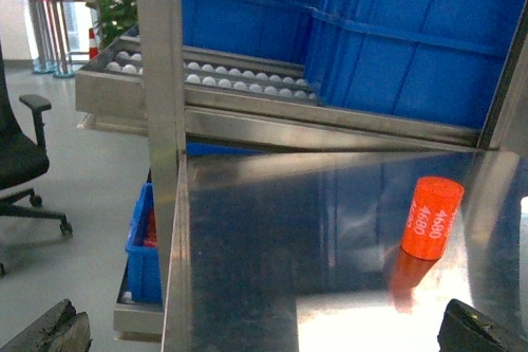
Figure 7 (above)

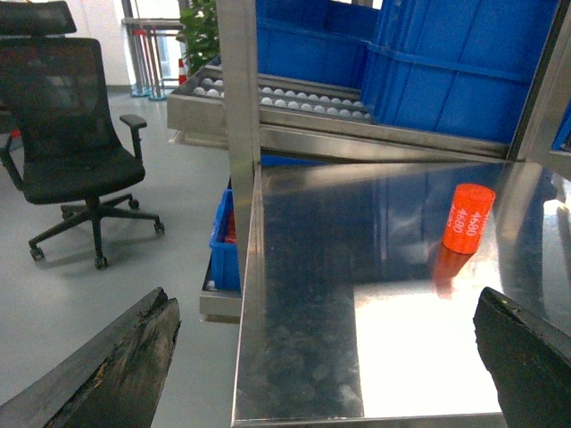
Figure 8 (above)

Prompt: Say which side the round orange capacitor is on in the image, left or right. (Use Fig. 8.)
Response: Right

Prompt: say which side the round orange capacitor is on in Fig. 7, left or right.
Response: Right

